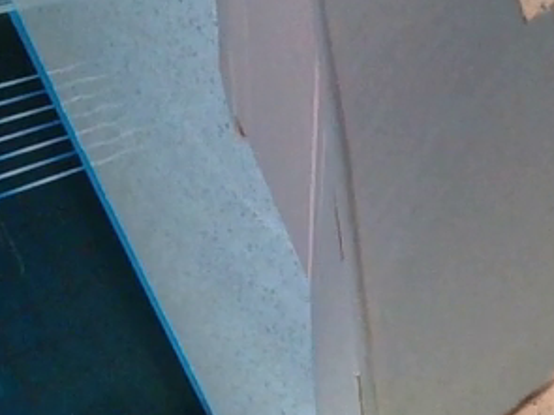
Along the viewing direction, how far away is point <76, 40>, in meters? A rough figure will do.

0.61 m.

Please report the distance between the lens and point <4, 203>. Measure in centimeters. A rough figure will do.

76 cm.

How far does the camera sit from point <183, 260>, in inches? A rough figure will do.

23 in.

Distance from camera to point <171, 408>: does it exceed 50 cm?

Yes.

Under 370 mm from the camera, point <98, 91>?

No.

